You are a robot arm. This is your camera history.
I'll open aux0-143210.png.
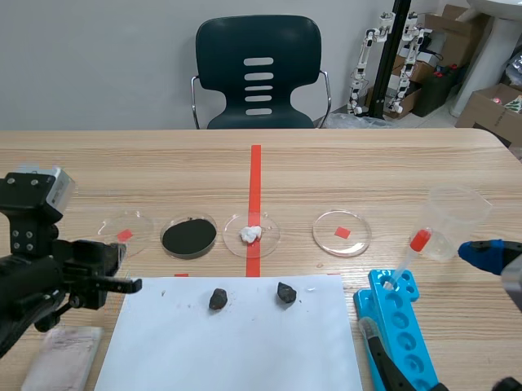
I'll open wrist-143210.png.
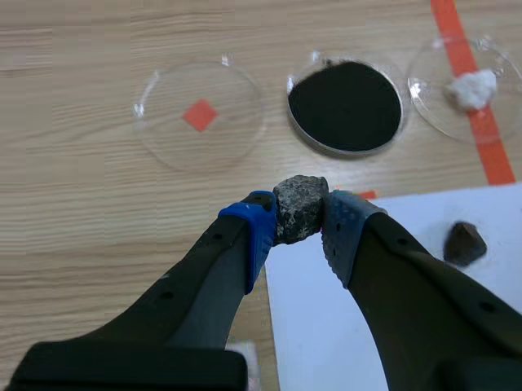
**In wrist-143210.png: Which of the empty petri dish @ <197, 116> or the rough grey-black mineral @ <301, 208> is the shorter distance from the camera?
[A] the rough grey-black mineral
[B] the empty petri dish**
A

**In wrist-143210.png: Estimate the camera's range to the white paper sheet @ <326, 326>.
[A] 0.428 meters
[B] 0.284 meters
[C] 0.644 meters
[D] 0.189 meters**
D

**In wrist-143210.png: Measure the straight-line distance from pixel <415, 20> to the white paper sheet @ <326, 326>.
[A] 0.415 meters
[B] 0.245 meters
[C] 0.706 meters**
B

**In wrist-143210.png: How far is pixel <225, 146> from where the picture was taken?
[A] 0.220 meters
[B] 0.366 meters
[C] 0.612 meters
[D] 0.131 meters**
A

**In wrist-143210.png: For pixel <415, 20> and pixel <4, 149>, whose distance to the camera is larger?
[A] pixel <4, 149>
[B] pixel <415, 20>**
B

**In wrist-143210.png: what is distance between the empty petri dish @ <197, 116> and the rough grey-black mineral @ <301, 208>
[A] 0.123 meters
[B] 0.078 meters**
A

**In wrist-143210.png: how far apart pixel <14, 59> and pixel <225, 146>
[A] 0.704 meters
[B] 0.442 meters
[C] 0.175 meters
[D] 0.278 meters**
C

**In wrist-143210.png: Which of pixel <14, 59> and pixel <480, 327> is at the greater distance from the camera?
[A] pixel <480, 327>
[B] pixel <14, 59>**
B

